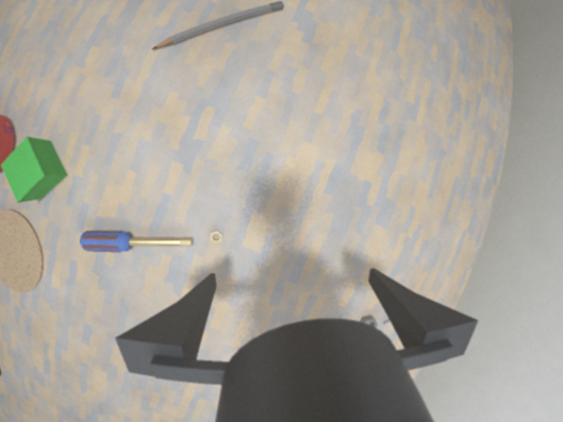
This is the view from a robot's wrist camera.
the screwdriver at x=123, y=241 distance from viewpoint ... 21 centimeters.
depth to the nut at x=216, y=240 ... 24 centimeters.
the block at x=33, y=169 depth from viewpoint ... 16 centimeters.
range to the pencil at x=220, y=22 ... 21 centimeters.
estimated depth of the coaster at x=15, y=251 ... 19 centimeters.
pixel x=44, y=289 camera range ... 21 centimeters.
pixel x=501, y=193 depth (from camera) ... 46 centimeters.
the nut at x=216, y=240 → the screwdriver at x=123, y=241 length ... 8 centimeters.
